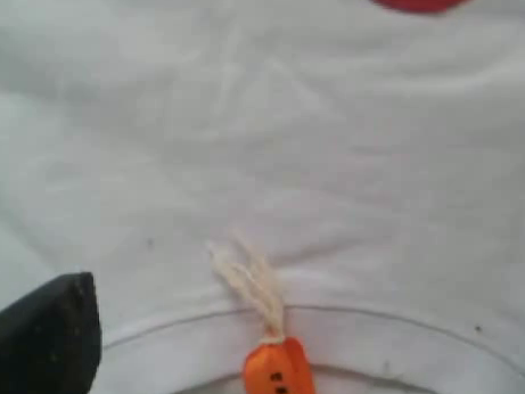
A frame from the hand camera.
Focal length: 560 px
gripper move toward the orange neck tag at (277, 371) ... Left by 12 mm, down by 26 mm, forward by 13 mm.
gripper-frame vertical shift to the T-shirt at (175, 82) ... Up by 42 mm.
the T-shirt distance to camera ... 142 mm.
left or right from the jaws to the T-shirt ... Left.
